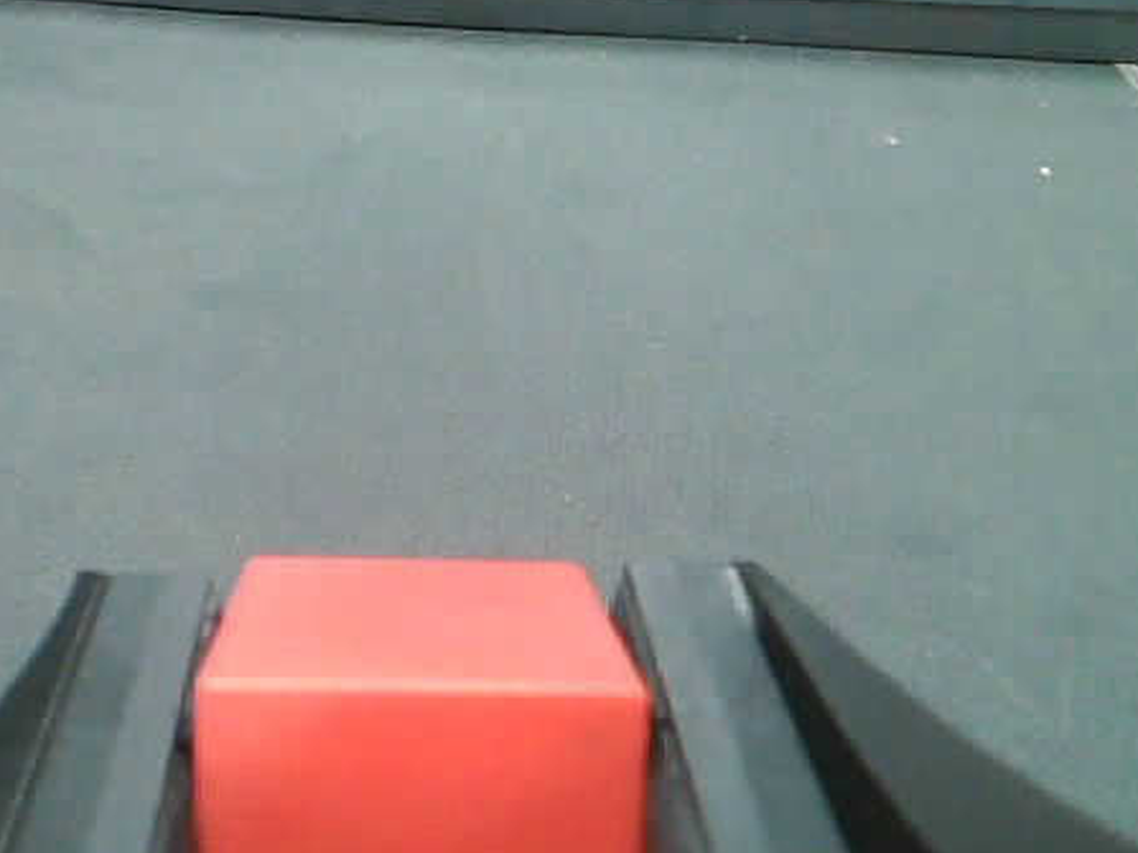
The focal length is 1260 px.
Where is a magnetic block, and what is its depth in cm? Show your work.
Position in the image: (421, 732)
Endpoints: (197, 760), (645, 760)
Size in the image = 645 - 197 = 448 px
True size: about 3.3 cm
Depth = focal length * true size / size in the image = 1260 * 3.3 / 448 = 9.3 cm
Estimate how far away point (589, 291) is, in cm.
68.7
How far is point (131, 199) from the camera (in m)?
0.787
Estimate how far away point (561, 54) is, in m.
0.996
